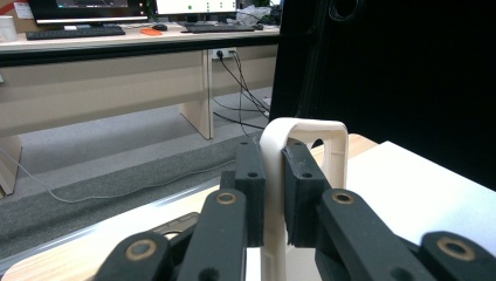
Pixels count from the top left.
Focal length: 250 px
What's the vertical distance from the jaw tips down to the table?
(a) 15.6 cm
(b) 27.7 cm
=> (b)
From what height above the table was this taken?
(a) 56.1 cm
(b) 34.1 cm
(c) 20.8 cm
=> (b)
